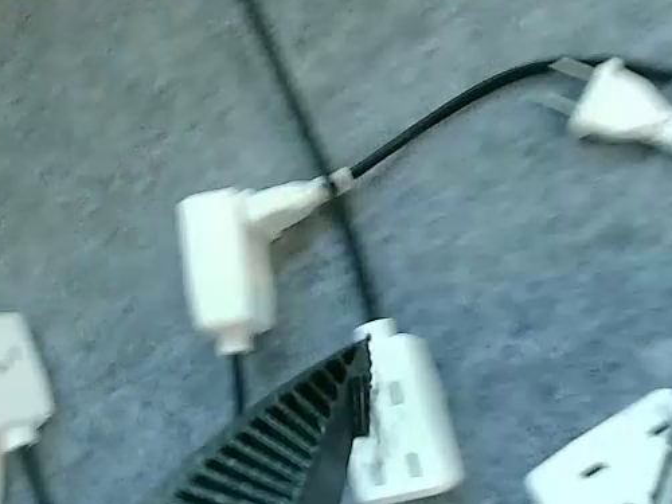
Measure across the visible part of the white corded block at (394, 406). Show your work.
Real size ~ 6.3 cm
Endpoints: (380, 319), (410, 500)
Size in pixels = sqrt((410 - 380)**2 + (500 - 319)**2) = 183 px
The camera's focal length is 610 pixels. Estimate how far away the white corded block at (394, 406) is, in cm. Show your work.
Depth = focal length * real size / size in pixels = 610 * 6.3 / 183 = 21.0 cm
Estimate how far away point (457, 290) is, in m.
0.23
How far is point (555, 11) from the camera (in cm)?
24.8
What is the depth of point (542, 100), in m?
0.24
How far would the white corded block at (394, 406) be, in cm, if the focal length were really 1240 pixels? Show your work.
Depth = focal length * real size / size in pixels = 1240 * 6.3 / 183 = 42.7 cm
